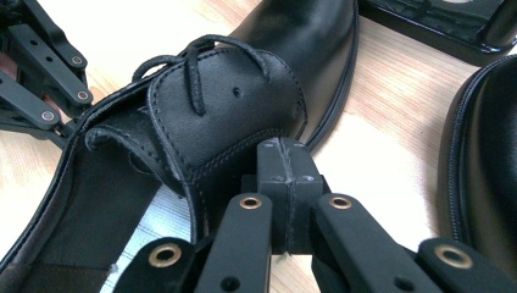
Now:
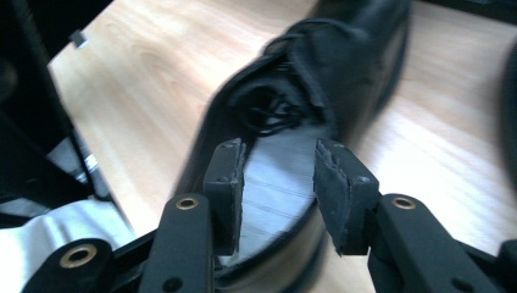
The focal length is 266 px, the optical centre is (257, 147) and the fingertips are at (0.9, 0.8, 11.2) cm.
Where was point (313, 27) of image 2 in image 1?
[206, 50]
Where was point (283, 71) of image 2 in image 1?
[146, 114]
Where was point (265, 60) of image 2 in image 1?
[125, 92]
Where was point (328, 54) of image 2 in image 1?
[211, 96]
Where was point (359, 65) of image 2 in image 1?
[262, 109]
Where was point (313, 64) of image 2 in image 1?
[180, 112]
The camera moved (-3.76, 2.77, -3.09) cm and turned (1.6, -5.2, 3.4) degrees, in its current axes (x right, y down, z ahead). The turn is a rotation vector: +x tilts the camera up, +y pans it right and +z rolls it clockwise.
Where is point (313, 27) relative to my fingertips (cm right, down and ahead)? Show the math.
In image 1: (206, 50)
Lens distortion: small
Corrected for the turn = (206, 50) rotated by (-1.6, 5.2, -3.4) degrees = (226, 62)
Shift in x = 226 - 313 = -87 px
Pixels from centre = 226 - 257 = -31 px
Depth = (focal length · move right - pixels from centre · move ahead) / shift = (266 · (-3.76) - (-31) · (-3.09)) / (-87) = (-1000.16 - 95.79) / (-87) = -1095.95 / (-87) = 12.6 cm
Right of the camera = (x - centre x) · depth / focal length = (313 - 257) · 12.6 / 266 = 2.7 cm
Down from the camera = (y - centre y) · depth / focal length = (27 - 147) · 12.6 / 266 = -5.7 cm
Offset = (right, down, depth) - fingertips = (2.7, -5.7, 12.6) - (0.9, 0.8, 11.2) = (1.8, -6.5, 1.4) cm
Would closing now pinch that exact spot? no
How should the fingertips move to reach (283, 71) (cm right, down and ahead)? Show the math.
In image 1: (146, 114)
Lens distortion: small
Corrected for the turn = (146, 114) rotated by (-1.6, 5.2, -3.4) degrees = (172, 128)
Shift in x = 172 - 283 = -111 px
Pixels from centre = 172 - 257 = -85 px
Depth = (focal length · move right - pixels from centre · move ahead) / shift = (266 · (-3.76) - (-85) · (-3.09)) / (-111) = (-1000.16 - 262.65) / (-111) = -1262.81 / (-111) = 11.4 cm
Right of the camera = (x - centre x) · depth / focal length = (283 - 257) · 11.4 / 266 = 1.1 cm
Down from the camera = (y - centre y) · depth / focal length = (71 - 147) · 11.4 / 266 = -3.3 cm
Offset = (right, down, depth) - fingertips = (1.1, -3.3, 11.4) - (0.9, 0.8, 11.2) = (0.2, -4.1, 0.2) cm
Would closing now pinch that exact spot? no
